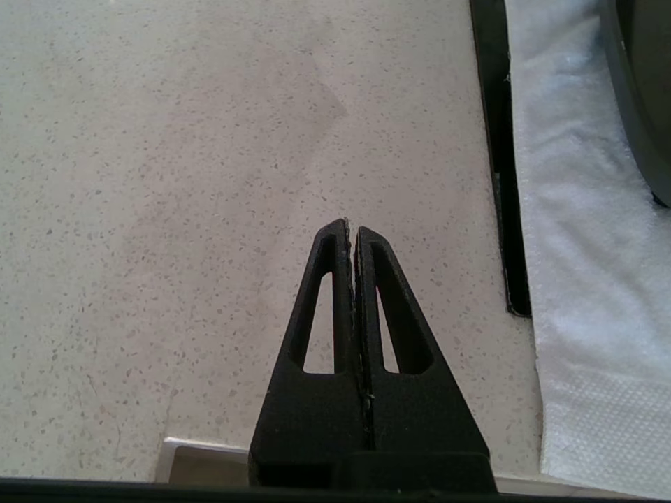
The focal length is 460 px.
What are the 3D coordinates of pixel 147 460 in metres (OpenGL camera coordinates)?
(-0.106, -0.118, -0.245)

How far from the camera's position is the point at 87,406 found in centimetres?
25.4

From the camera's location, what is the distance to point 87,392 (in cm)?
25.8

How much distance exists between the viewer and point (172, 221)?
0.317 m

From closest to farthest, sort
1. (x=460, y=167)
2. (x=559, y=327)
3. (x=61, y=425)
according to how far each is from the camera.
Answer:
(x=61, y=425) < (x=559, y=327) < (x=460, y=167)

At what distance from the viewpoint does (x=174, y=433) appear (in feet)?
0.831

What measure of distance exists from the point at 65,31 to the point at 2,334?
29.5 cm

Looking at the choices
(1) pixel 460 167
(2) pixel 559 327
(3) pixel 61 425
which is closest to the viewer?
(3) pixel 61 425

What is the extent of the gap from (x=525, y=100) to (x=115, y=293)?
36.4 cm

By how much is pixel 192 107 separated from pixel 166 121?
26 mm

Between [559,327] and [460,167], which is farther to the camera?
[460,167]

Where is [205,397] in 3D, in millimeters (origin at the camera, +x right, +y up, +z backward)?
(-78, -88, -264)

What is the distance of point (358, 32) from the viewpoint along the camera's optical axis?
0.447 meters

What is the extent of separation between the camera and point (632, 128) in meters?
0.325

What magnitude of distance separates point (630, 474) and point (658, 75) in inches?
10.56

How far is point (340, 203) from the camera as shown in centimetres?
34.1

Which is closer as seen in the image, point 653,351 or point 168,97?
point 653,351

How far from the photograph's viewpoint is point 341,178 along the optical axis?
35.3cm

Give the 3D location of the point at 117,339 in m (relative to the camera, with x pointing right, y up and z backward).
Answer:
(-0.137, -0.055, -0.274)

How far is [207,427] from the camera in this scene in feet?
0.843

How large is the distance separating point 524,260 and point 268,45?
295 mm

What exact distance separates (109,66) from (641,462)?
487mm
